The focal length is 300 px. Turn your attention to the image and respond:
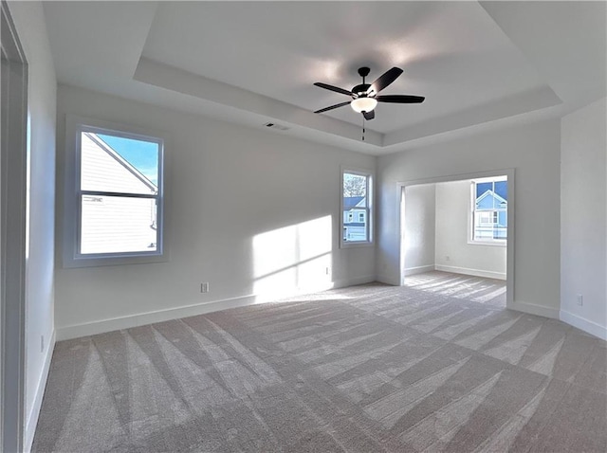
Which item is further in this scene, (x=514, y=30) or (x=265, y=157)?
(x=265, y=157)

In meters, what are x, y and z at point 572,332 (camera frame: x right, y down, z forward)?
(3.11, 1.22, 3.43)

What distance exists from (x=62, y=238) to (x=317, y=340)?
2.88m

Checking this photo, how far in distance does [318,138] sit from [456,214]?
4.56m

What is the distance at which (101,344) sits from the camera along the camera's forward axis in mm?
2994

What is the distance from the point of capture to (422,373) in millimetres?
2475

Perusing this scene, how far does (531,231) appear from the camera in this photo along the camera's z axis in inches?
165

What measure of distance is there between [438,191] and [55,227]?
25.5 ft

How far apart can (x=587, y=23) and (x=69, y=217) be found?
4.75 metres

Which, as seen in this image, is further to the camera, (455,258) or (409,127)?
(455,258)

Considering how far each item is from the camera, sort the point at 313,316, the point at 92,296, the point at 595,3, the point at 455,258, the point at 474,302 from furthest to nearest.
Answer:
the point at 455,258 → the point at 474,302 → the point at 313,316 → the point at 92,296 → the point at 595,3

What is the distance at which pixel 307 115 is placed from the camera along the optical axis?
444 centimetres

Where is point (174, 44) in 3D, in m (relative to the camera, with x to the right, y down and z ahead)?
(-1.20, -1.70, 2.76)

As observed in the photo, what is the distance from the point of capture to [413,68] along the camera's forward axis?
124 inches

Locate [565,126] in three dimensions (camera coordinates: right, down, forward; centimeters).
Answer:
(335, -128, 379)

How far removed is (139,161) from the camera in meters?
3.63

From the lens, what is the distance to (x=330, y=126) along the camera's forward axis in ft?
15.6

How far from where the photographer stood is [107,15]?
211 centimetres

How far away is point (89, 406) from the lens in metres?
2.02

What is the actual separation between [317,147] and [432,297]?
3260 millimetres

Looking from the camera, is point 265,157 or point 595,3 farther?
point 265,157

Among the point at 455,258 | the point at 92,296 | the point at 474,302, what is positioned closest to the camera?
the point at 92,296

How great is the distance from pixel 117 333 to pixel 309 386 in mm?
2339
